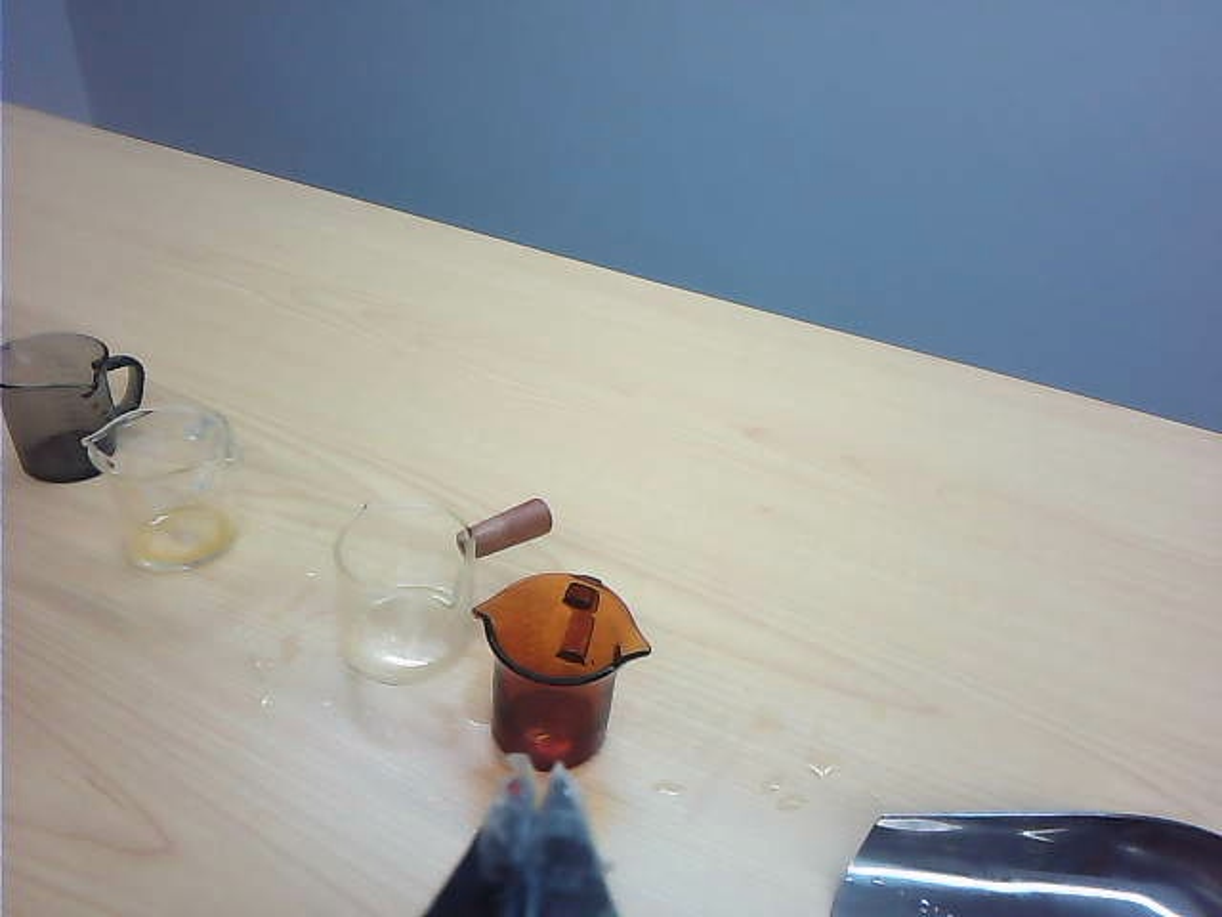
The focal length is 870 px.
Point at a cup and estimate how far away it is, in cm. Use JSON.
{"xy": [58, 383], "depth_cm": 47.7}
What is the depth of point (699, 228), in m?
0.732
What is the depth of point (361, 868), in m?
0.318
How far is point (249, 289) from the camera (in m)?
0.668
